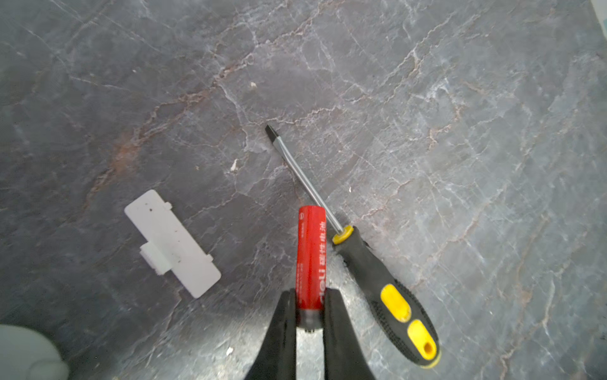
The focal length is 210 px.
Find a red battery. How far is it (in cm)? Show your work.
Location: (310, 277)
Edge pixels: (296, 267), (325, 268)
Apparent span = √((325 − 296)² + (268 − 267)²) = 29 px
Actual span ≈ 1.1 cm
Distance = focal length × actual span ÷ apparent span = 210 × 1.1 ÷ 29 = 8.0 cm
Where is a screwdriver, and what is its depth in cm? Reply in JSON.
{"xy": [397, 310], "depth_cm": 11.7}
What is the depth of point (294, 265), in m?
0.13
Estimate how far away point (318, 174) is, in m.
0.14
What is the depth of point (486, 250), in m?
0.16
